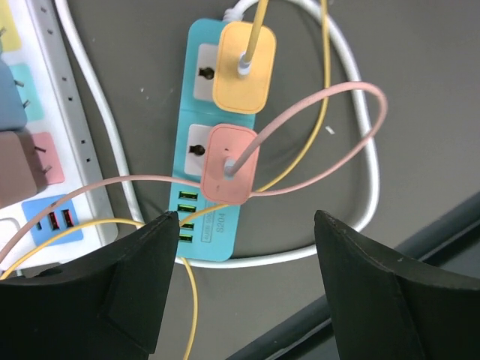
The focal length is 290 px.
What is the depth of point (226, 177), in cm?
15.4
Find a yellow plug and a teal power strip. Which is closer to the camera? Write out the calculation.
Yellow plug: at (238, 94), depth ~ 14.5 cm
Teal power strip: at (207, 239), depth ~ 20.7 cm
Compare the depths: 14.5 < 20.7
Answer: yellow plug
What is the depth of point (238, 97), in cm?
14.5
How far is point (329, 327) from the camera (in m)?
0.274
